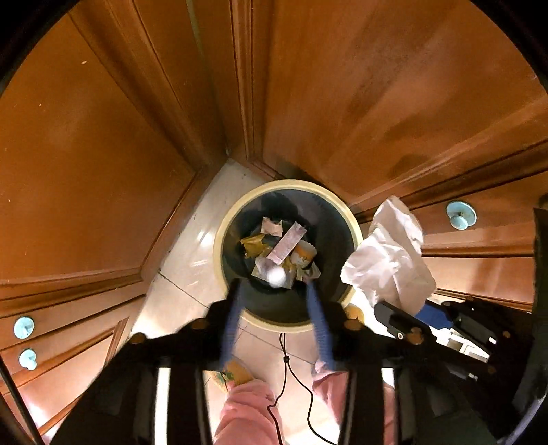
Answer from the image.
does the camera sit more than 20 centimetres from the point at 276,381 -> Yep
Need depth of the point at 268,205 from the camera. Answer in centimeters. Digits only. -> 40.0
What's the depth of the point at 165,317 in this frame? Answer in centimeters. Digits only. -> 48.0
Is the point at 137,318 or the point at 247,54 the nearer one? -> point at 247,54
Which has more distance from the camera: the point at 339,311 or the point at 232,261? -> point at 232,261
